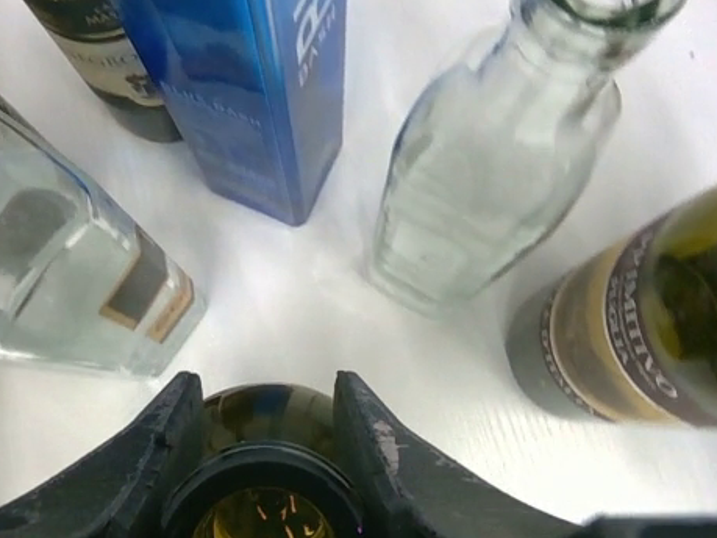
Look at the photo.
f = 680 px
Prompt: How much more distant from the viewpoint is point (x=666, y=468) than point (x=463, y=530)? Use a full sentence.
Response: Relative to the camera, point (x=666, y=468) is deeper than point (x=463, y=530) by 297 mm.

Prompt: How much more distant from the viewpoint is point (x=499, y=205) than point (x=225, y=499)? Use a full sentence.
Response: Relative to the camera, point (x=499, y=205) is deeper than point (x=225, y=499) by 105 mm.

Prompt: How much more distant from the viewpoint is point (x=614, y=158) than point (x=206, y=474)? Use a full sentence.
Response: Relative to the camera, point (x=614, y=158) is deeper than point (x=206, y=474) by 309 mm.

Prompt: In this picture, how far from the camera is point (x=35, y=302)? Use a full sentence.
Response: The estimated depth of point (x=35, y=302) from the camera is 185 mm.

